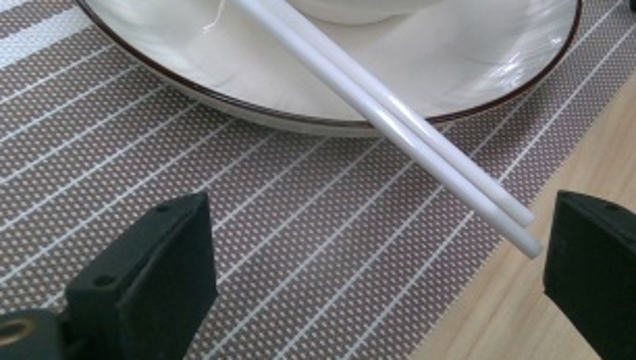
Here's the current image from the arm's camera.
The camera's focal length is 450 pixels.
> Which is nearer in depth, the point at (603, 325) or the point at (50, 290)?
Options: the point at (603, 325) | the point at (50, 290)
the point at (603, 325)
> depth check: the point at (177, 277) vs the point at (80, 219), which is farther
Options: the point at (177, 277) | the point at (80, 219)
the point at (80, 219)
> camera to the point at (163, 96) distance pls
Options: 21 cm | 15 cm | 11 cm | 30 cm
15 cm
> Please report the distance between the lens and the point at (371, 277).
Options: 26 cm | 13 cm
13 cm
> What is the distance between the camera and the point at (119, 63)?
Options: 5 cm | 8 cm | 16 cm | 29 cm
16 cm
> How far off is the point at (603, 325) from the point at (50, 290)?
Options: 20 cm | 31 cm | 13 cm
13 cm
